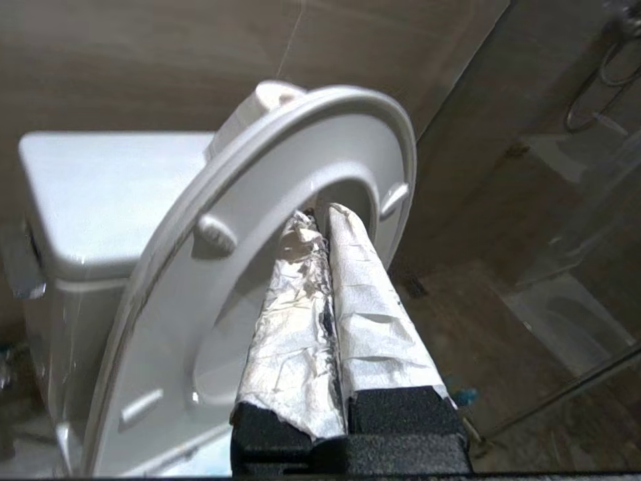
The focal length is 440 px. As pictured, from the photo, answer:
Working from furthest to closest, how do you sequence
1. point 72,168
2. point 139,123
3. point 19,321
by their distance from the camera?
1. point 19,321
2. point 139,123
3. point 72,168

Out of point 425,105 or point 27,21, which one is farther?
point 425,105

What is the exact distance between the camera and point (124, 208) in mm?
371

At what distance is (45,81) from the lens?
47.4cm

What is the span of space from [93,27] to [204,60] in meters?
0.144

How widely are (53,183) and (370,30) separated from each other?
1.760 ft

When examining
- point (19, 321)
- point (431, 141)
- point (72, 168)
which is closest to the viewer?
point (72, 168)

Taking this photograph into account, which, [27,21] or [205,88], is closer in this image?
[27,21]

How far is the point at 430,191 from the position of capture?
97.2 cm

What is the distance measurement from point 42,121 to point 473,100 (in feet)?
2.432

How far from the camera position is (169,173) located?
1.411 ft

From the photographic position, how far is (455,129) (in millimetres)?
886

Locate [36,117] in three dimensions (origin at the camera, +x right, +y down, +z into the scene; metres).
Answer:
(-0.347, -0.150, 0.494)

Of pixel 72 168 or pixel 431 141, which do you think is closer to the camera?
pixel 72 168

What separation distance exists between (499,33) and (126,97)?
0.672 m

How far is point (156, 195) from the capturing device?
0.401 meters

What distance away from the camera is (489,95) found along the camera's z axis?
863mm

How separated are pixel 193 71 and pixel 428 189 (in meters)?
0.580

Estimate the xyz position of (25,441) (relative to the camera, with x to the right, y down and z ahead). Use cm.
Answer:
(-61.7, 42.1, 83.2)

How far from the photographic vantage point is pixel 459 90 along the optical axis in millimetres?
866

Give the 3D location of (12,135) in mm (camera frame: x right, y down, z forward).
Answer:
(-377, -129, 492)

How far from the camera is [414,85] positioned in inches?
33.62

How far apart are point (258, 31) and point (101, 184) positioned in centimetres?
33.2
